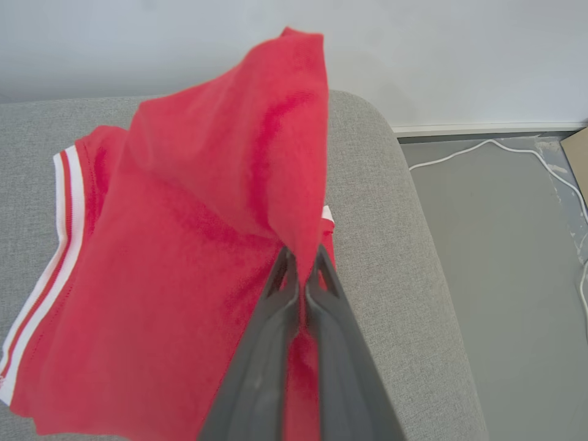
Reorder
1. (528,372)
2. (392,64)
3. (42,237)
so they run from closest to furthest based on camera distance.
(42,237) < (392,64) < (528,372)

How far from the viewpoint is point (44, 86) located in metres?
0.368

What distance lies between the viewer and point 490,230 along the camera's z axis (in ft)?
2.124

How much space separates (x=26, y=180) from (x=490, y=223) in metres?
0.783

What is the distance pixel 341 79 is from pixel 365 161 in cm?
16.0

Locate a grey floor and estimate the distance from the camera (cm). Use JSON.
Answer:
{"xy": [503, 276], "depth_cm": 61.2}

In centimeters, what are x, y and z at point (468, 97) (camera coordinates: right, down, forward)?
(30.7, -21.8, 50.6)

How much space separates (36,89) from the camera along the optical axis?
0.370m

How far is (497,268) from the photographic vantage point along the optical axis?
24.18 inches

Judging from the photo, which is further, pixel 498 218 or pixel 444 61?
pixel 498 218

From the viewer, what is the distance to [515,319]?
0.591 meters

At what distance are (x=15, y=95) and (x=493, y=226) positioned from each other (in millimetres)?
862

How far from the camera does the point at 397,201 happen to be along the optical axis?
1.095 ft

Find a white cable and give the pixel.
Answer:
(582, 282)

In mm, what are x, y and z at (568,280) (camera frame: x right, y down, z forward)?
(627, 137, 636)

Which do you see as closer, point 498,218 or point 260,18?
point 260,18

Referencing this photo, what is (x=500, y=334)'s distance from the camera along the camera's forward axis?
0.580 metres

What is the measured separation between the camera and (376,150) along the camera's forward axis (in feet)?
1.164

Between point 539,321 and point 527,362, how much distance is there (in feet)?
0.304

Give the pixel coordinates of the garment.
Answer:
[166,258]
